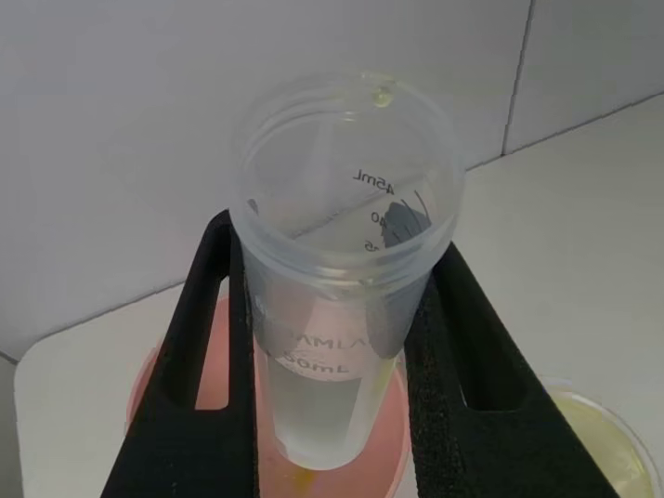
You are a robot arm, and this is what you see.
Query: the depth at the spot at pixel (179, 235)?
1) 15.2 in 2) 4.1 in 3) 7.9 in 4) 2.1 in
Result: 1
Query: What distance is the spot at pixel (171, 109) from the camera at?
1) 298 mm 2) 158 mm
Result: 1
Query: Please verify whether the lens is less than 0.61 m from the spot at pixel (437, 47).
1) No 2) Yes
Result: 2
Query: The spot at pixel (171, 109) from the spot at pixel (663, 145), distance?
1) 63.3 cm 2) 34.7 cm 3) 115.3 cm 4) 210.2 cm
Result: 2
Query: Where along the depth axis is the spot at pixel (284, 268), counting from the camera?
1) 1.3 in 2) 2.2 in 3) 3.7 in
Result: 3
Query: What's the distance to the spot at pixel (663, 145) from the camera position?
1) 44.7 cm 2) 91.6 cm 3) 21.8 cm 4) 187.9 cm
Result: 1
